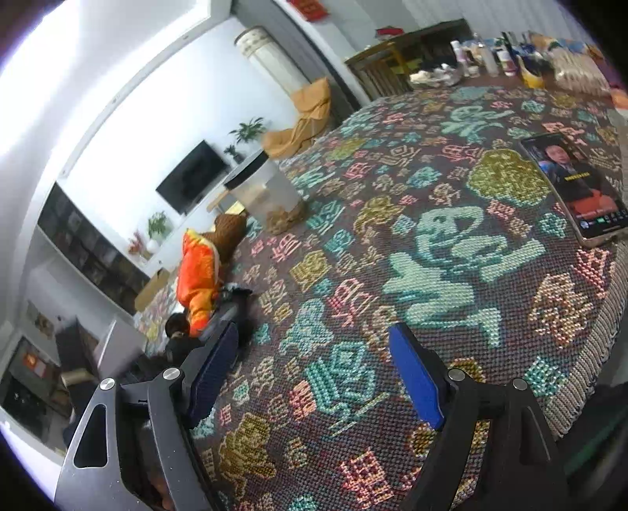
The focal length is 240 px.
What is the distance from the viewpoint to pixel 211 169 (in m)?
2.642

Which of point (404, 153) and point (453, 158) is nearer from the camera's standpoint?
point (453, 158)

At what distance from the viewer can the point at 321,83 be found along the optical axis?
1.777 meters

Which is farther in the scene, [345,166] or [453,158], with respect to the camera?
[345,166]

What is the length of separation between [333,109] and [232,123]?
121.3 cm

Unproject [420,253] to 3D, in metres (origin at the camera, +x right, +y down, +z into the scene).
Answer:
(0.094, -0.005, 0.192)

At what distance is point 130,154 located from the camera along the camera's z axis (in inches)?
86.84

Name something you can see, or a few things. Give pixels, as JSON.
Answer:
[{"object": "clear tub", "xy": [267, 189]}, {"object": "smooth phone", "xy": [573, 185]}]

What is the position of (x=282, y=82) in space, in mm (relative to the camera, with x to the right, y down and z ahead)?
(-323, -2027, 2220)

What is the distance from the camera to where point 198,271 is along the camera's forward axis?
36.1 cm

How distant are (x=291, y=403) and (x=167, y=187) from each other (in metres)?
3.133

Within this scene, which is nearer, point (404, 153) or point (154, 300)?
point (404, 153)

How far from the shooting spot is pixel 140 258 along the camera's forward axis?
2.732 meters

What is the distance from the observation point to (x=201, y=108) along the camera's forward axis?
227.2 cm

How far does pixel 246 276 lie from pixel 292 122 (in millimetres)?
2890

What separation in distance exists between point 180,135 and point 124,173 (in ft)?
2.967

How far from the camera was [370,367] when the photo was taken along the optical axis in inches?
6.10

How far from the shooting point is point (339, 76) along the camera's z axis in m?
2.012
